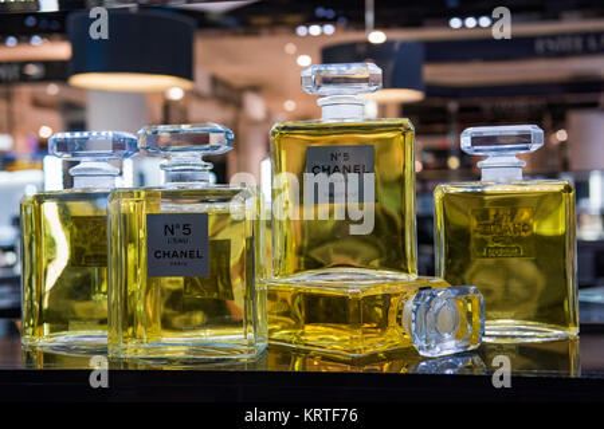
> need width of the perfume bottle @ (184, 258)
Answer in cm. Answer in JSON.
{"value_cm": 15.8}
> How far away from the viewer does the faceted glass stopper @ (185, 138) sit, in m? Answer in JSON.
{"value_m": 1.263}
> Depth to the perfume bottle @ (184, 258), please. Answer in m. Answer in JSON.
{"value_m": 1.251}
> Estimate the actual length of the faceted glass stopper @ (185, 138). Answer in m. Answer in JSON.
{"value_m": 0.102}
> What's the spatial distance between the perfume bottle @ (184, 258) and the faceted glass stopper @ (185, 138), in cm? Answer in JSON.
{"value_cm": 13.0}
